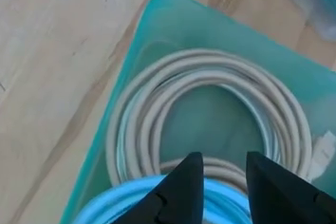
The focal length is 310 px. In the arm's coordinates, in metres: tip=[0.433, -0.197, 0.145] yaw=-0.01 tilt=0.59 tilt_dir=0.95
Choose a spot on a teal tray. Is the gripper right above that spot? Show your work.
Teal tray: at (159, 11)
Spot straight below the gripper: (143, 153)
Gap right in the image ≈ 0.011 m
Gap up in the image ≈ 0.119 m
Image right, in the arm's axes = (cos(yaw), sin(yaw)) = (cos(-0.01), sin(-0.01)) = (1.000, -0.010)
Image up, in the arm's axes = (-sin(yaw), cos(yaw)) = (0.010, 1.000)
Move = gap right × image right + gap up × image up = 0.011 × (1.000, -0.010) + 0.119 × (0.010, 1.000) = (0.012, 0.119) m
Target = tip + move = (0.433, -0.197) + (0.012, 0.119) = (0.445, -0.078) m
Distance to move = √(0.012² + 0.119²) = 0.120 m
Lined up (within 0.02 m)? 0.120 ≥ 0.02, so no
